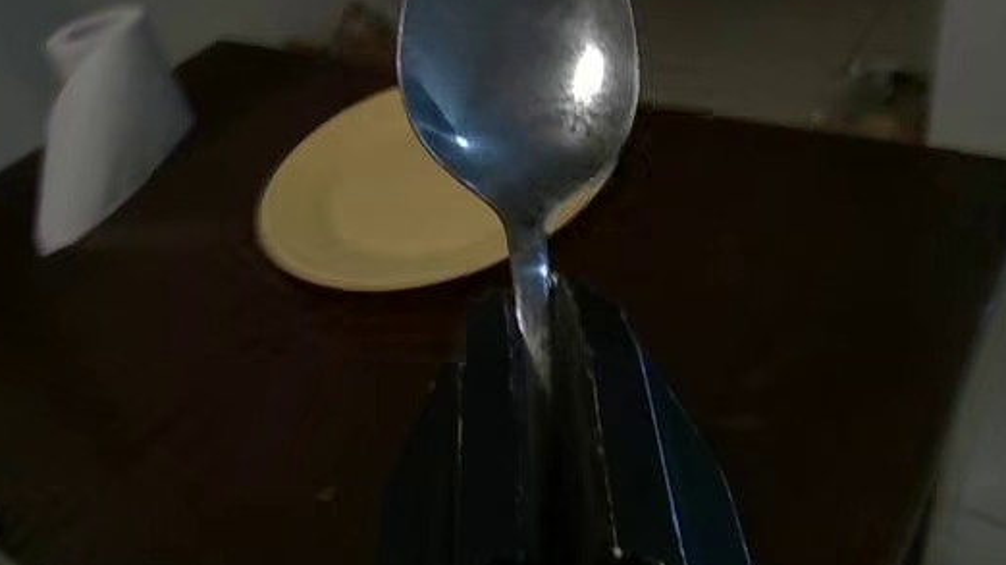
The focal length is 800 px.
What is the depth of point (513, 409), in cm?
8.1
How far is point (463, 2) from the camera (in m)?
0.12
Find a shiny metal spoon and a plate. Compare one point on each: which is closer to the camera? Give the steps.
Shiny metal spoon: at (515, 33), depth ≈ 11.9 cm
Plate: at (361, 213), depth ≈ 47.5 cm
Compare the depths: 11.9 < 47.5
Closer to the camera: shiny metal spoon
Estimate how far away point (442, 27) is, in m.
0.12
